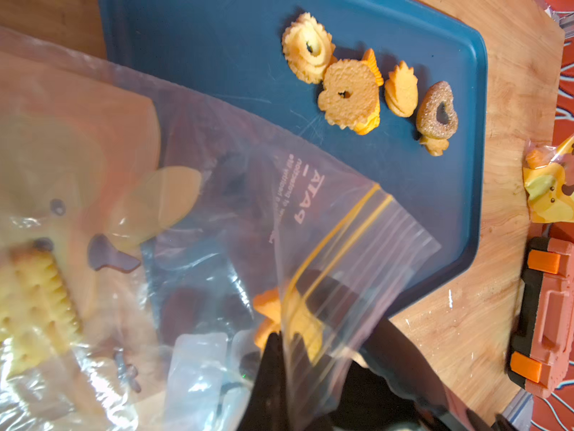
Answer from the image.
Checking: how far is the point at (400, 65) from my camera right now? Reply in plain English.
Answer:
The point at (400, 65) is at a depth of 0.201 m.
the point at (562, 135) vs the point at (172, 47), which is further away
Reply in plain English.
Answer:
Given the point at (562, 135) and the point at (172, 47), the farther one from the lens is the point at (562, 135).
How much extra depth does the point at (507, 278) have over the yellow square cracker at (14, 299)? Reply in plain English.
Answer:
Seen from the camera, the point at (507, 278) lies further off than the yellow square cracker at (14, 299) by about 0.326 m.
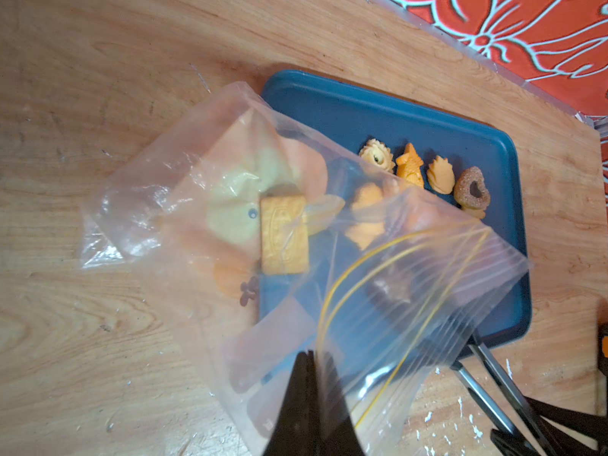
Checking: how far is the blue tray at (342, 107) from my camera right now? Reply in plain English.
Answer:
The blue tray at (342, 107) is at a depth of 0.255 m.
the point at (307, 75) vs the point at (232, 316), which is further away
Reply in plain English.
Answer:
Given the point at (307, 75) and the point at (232, 316), the farther one from the lens is the point at (307, 75).
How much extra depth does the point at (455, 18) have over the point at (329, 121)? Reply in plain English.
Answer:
Seen from the camera, the point at (455, 18) lies further off than the point at (329, 121) by about 0.093 m.
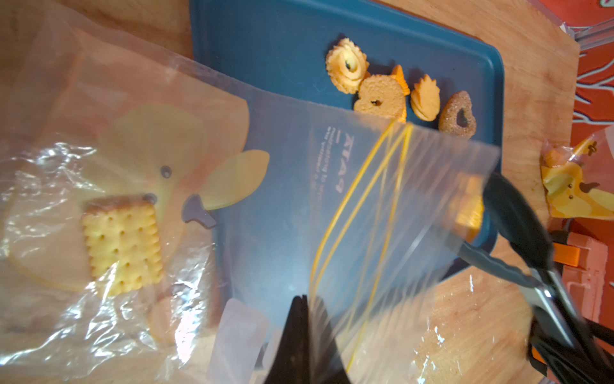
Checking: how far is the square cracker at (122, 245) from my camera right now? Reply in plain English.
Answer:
The square cracker at (122, 245) is at a depth of 0.125 m.
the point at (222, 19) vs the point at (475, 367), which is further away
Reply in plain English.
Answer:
Given the point at (222, 19) and the point at (475, 367), the farther one from the lens is the point at (475, 367).
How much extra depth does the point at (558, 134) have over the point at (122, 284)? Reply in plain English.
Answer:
Seen from the camera, the point at (558, 134) lies further off than the point at (122, 284) by about 0.324 m.
